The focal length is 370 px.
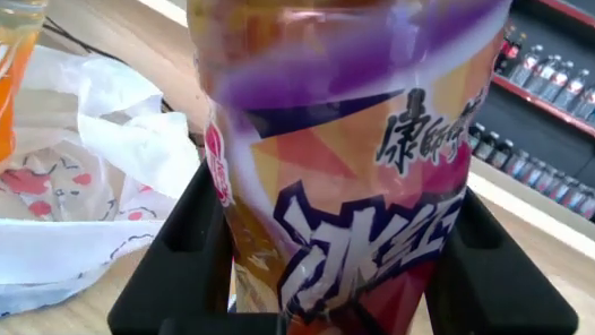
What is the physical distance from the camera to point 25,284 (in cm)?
23.3

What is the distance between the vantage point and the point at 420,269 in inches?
3.28

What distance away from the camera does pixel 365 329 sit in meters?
0.09

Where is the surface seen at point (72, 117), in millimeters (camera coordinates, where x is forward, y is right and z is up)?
(399, -246, 55)

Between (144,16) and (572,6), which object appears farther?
(572,6)

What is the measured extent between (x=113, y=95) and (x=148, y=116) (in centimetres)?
3.4

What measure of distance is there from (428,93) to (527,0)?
7.298 feet

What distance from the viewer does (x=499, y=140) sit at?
174.2 cm

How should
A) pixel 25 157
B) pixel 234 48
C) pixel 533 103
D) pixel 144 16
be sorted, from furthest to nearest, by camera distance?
pixel 533 103
pixel 144 16
pixel 25 157
pixel 234 48

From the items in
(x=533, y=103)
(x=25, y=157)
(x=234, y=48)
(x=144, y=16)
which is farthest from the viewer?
(x=533, y=103)

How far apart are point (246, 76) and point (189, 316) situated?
42 mm

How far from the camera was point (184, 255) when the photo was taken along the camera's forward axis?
7.7cm

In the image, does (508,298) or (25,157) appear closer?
(508,298)

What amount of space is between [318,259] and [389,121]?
3.2cm

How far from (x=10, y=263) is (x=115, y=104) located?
0.15 metres

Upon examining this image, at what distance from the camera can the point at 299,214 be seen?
0.07 m

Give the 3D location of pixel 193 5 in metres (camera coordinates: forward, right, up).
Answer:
(0.063, -0.018, 0.028)

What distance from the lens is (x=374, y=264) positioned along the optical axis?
3.04 inches

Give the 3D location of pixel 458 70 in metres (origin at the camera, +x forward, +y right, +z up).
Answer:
(0.062, 0.027, 0.016)

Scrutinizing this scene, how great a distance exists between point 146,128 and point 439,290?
297mm

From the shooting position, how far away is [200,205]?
0.302 ft

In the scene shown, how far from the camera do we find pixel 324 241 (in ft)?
0.24
